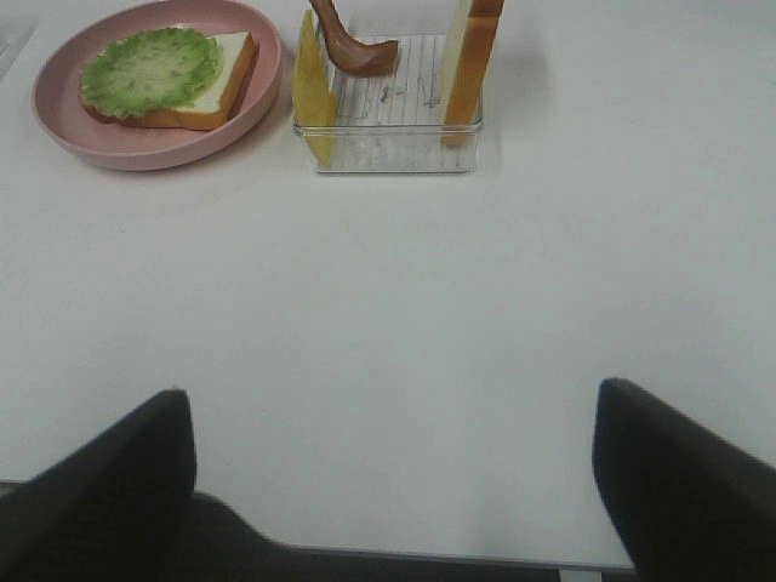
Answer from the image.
Q: Does the end effector have to travel left to line up with the bread at (211, 109)? Yes or no?
A: Yes
Q: From the tips of the fingers, how far forward along the approach axis is the bread at (211, 109), in cm? Digits only.
A: 38.3
